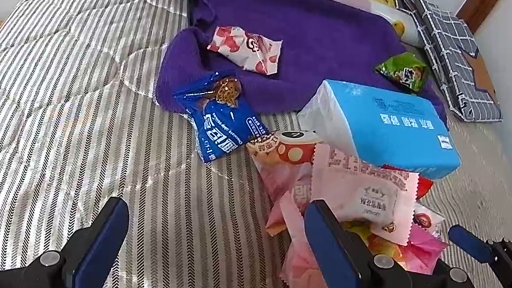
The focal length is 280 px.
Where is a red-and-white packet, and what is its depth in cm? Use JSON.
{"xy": [243, 47], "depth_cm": 27.0}
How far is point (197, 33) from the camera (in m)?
0.251
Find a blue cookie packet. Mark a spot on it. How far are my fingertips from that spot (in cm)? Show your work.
Where the fingertips would meet: at (216, 202), depth ≈ 13.1 cm
Blue cookie packet: at (220, 118), depth ≈ 20.5 cm
Forward = object depth - fingertip depth = 20.5 - 13.1 = 7.4 cm
Right of the fingertips ≈ 0.3 cm
Down from the fingertips ≈ -4.2 cm
Straight-line distance = √(forward² + right² + down²) = √(7.4² + 0.3² + (-4.2)²) = 8.5 cm
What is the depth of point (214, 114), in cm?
20.7
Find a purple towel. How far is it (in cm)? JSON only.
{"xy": [303, 22], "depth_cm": 37.2}
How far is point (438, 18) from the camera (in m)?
0.461
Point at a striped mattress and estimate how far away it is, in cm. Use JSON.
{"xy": [50, 114], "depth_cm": 20.9}
